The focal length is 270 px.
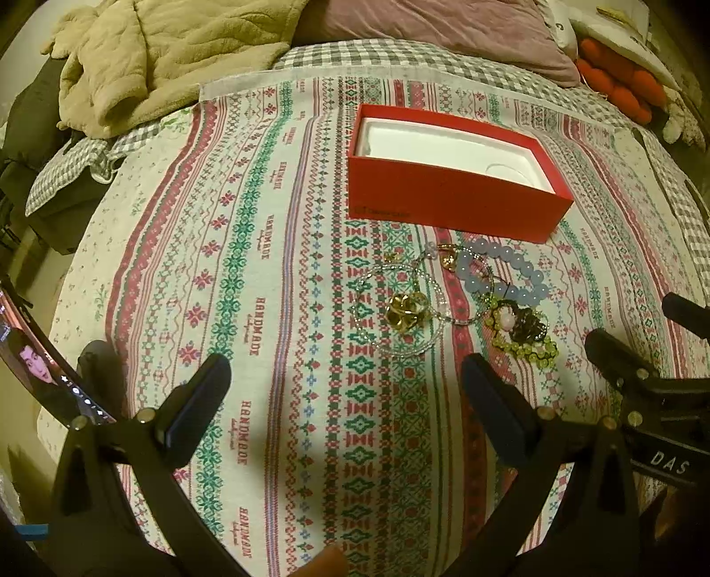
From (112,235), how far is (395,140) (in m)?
0.342

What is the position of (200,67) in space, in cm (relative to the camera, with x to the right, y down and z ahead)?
(-28.4, -42.3, 36.2)

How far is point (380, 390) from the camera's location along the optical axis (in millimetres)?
148

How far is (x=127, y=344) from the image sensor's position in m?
0.181

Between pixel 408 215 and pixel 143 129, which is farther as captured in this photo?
pixel 143 129

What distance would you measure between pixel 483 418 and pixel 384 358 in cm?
8.3

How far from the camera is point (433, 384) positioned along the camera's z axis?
0.491 feet

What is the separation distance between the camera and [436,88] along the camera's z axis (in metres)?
0.308

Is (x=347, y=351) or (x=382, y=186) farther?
(x=382, y=186)

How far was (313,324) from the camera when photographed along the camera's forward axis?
0.172 m

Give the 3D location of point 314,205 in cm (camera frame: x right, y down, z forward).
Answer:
(-2.4, -6.1, 21.8)

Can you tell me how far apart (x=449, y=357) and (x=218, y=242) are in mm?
195

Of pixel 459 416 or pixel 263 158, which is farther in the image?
pixel 263 158

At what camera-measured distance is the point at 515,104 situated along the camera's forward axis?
0.988ft

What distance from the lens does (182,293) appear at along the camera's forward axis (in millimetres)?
190

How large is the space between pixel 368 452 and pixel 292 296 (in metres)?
0.111

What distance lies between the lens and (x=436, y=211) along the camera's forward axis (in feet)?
0.635

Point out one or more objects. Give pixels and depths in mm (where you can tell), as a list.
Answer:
- gold charm (401, 308): 175 mm
- dark pendant (525, 331): 158 mm
- phone screen (35, 368)
- beige blanket (168, 58)
- blue bead bracelet (510, 275)
- red box (448, 202): 183 mm
